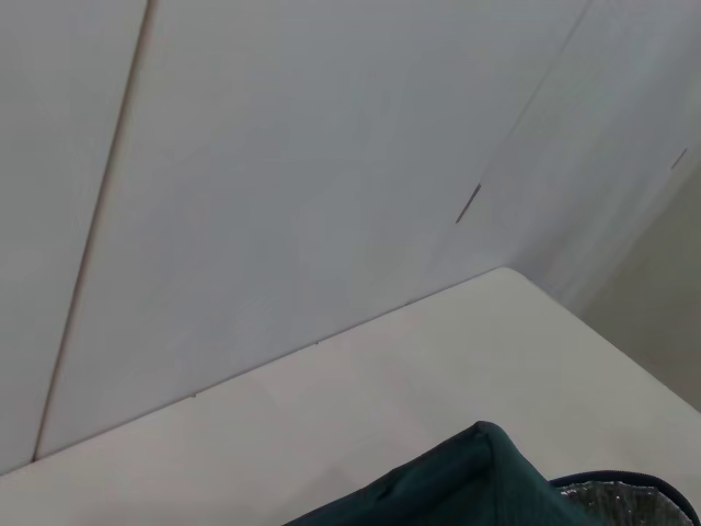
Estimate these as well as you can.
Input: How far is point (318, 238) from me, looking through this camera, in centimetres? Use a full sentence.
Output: Measured from the camera, point (318, 238) is 45cm away.
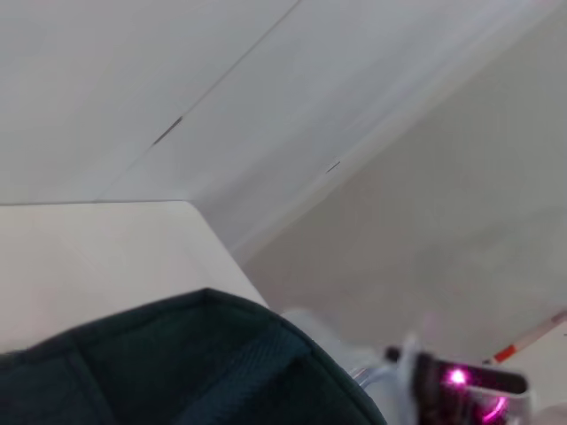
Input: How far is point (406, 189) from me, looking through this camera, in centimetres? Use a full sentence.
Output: Measured from the camera, point (406, 189) is 168cm away.
